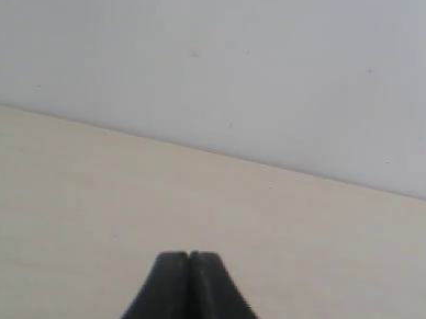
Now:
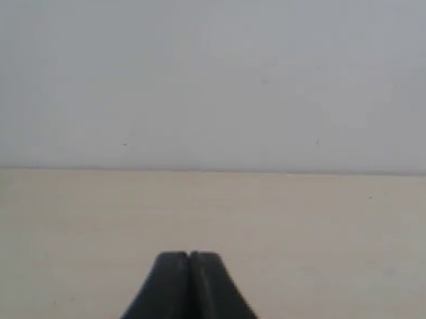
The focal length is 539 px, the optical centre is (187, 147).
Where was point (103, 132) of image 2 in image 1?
[17, 68]
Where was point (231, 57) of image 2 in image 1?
[166, 21]
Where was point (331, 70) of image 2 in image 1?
[258, 58]
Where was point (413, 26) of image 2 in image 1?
[341, 34]
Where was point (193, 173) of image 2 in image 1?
[104, 130]
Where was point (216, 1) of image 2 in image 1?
out of view
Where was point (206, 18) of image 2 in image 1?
out of view
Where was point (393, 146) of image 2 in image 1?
[298, 142]
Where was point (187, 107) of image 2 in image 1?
[111, 62]
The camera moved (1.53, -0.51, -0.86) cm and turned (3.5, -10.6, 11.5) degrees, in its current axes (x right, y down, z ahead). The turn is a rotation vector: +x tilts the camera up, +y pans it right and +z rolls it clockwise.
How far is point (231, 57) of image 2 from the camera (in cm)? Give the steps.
Match in image 1: (166, 21)
Lens distortion: small
With the camera's turn undone = (166, 21) rotated by (-3.5, 10.6, -11.5) degrees = (244, 51)
Shift in x = 244 - 231 = 13 px
Pixels from centre = 244 - 187 = 57 px
Depth = (focal length * move right - pixels from centre * move ahead) / shift = (539 * 1.53 - 57 * (-0.86)) / 13 = (824.67 - (-49.02)) / 13 = 873.69 / 13 = 67.2 cm
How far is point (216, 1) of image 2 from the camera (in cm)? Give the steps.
Match in image 1: out of view, so can't triangulate
Estimated depth ≈ 62.9 cm
